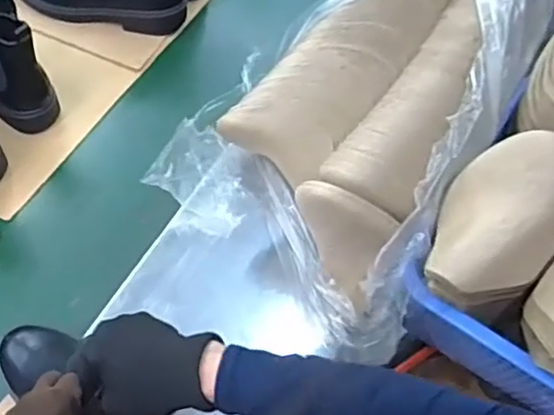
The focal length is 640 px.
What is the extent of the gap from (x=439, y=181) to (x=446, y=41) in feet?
0.56

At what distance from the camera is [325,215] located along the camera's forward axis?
2.071 ft

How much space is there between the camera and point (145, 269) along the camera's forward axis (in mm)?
704

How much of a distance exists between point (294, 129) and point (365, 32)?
150 millimetres

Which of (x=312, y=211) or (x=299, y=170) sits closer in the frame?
(x=312, y=211)

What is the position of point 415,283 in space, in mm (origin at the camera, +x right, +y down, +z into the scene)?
(130, 75, 654)

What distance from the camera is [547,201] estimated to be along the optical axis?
1.988 ft

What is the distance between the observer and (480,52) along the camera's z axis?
69.9cm

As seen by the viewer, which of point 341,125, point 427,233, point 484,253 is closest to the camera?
point 484,253

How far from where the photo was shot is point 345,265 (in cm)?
64.6

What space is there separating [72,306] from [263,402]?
33.0 cm

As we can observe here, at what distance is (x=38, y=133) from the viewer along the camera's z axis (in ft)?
2.62

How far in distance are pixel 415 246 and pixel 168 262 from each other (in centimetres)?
26.1

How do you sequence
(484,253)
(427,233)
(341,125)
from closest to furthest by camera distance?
(484,253)
(427,233)
(341,125)

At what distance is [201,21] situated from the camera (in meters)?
0.94

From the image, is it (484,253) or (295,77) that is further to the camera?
(295,77)

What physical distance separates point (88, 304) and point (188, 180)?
17.9 cm

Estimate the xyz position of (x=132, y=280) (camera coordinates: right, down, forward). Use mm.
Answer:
(-161, 81, 696)

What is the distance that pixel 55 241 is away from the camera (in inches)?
28.87

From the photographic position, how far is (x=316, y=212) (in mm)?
634

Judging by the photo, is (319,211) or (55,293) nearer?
(319,211)

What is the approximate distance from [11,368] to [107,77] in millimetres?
435

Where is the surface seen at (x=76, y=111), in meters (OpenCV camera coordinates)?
(-0.265, -0.128, 0.820)
